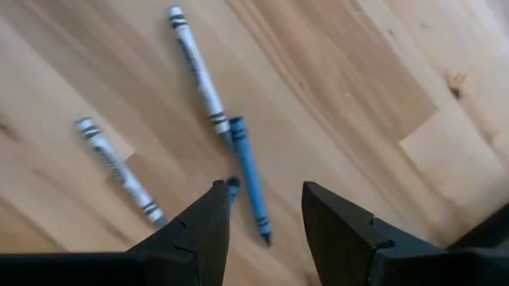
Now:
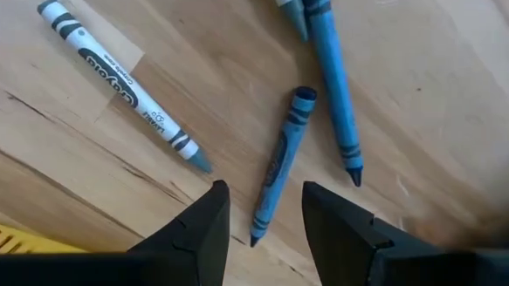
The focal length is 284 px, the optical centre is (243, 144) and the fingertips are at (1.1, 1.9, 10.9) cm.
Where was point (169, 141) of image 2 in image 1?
[142, 208]
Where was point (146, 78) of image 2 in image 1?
[133, 167]
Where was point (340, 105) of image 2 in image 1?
[255, 191]
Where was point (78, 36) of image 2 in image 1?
[96, 138]
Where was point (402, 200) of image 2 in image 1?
[301, 259]
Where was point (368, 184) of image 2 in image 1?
[277, 246]
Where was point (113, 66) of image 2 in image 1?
[114, 158]
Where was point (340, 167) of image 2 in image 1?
[257, 233]
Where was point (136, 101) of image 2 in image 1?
[124, 180]
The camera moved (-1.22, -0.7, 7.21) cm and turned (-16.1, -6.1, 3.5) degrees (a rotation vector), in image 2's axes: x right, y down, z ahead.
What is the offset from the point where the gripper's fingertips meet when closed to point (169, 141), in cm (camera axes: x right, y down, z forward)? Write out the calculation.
Match in image 1: (142, 208)
Lens distortion: small
Corrected for the turn = (142, 208) rotated by (16.1, 6.1, -3.5) degrees = (179, 131)
Parallax in x = 179 - 169 = 10 px
Pixels from centre = 179 - 243 = -64 px
Depth = (focal length * move right - pixels from centre * move ahead) / parallax = (284 * (-1.22) - (-64) * 7.21) / 10 = (-346.48 - (-461.44)) / 10 = 114.96 / 10 = 11.5 cm
Right of the camera = (x - centre x) * depth / focal length = (169 - 243) * 11.5 / 284 = -3.0 cm
Down from the camera = (y - centre y) * depth / focal length = (141 - 144) * 11.5 / 284 = -0.1 cm
From the fingertips = (right, down, depth) - fingertips = (-3.0, -0.1, 11.5) - (1.1, 1.9, 10.9) = (-4.1, -2.0, 0.6) cm
Would the fingertips close on that exact spot? maybe
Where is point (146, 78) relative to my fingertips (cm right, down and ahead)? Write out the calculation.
Match in image 1: (133, 167)
Lens distortion: small
Corrected for the turn = (133, 167) rotated by (16.1, 6.1, -3.5) degrees = (165, 93)
Parallax in x = 165 - 146 = 19 px
Pixels from centre = 165 - 243 = -78 px
Depth = (focal length * move right - pixels from centre * move ahead) / parallax = (284 * (-1.22) - (-78) * 7.21) / 19 = (-346.48 - (-562.38)) / 19 = 215.9 / 19 = 11.4 cm
Right of the camera = (x - centre x) * depth / focal length = (146 - 243) * 11.4 / 284 = -3.9 cm
Down from the camera = (y - centre y) * depth / focal length = (78 - 144) * 11.4 / 284 = -2.6 cm
From the fingertips = (right, down, depth) - fingertips = (-3.9, -2.6, 11.4) - (1.1, 1.9, 10.9) = (-5.0, -4.5, 0.5) cm
Would the fingertips close on that exact spot? no
